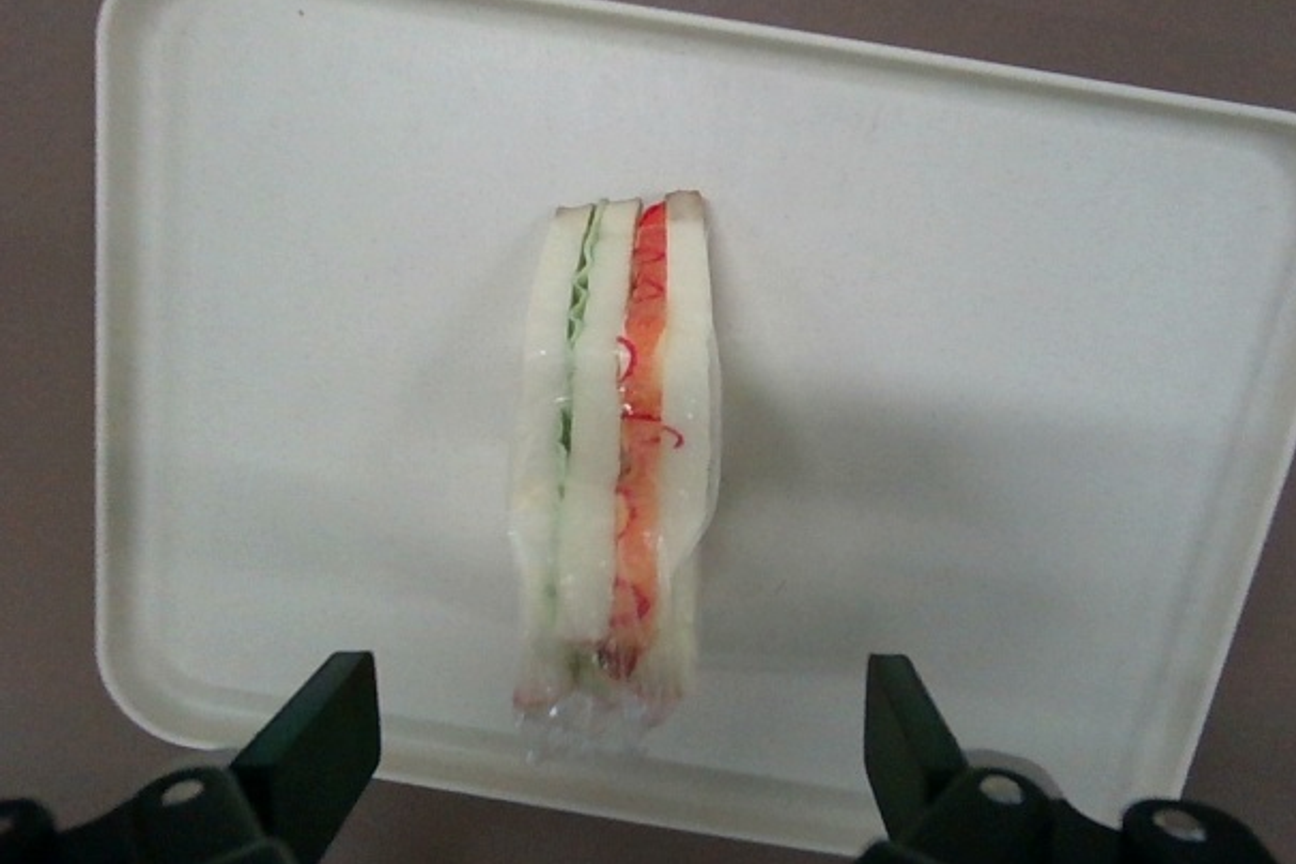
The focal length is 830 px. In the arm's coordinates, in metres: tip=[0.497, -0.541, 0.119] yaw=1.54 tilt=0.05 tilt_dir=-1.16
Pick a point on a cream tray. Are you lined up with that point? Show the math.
Cream tray: pixel (1006, 261)
Spot straight below the gripper: (644, 593)
Offset right in the image ≈ 0.107 m
Offset up in the image ≈ 0.075 m
Image right, in the arm's axes = (cos(yaw), sin(yaw)) = (cos(1.54), sin(1.54)) = (0.031, 1.000)
Image up, in the arm's axes = (-sin(yaw), cos(yaw)) = (-1.000, 0.031)
Move = offset right × image right + offset up × image up = 0.107 × (0.031, 1.000) + 0.075 × (-1.000, 0.031) = (-0.072, 0.109) m
Target = tip + move = (0.497, -0.541) + (-0.072, 0.109) = (0.425, -0.432) m
Distance to move = √((-0.072)² + 0.109²) = 0.131 m
Lined up (within 0.02 m)? 0.131 ≥ 0.02, so no
